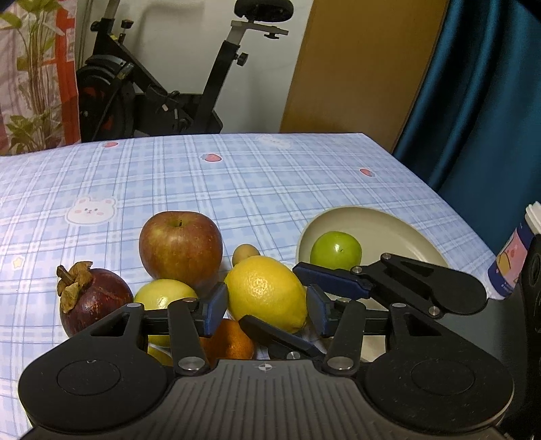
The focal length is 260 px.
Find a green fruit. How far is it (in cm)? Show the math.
Position in the image: (335, 248)
Endpoints: (311, 248), (362, 252)
Apparent size = sqrt((362 - 311)**2 + (252 - 248)**2) = 51 px
Physical size ~ 4.0 cm
Distance from the camera = focal length * physical size / apparent size = 260 * 4.0 / 51 = 20.4 cm
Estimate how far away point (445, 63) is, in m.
0.398
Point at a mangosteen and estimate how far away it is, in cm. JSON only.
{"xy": [92, 299], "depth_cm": 11.2}
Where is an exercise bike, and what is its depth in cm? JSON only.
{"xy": [162, 91], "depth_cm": 73.2}
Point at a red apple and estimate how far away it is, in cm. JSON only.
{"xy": [180, 248], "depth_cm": 15.8}
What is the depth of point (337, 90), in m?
0.517
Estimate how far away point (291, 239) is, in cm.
25.7
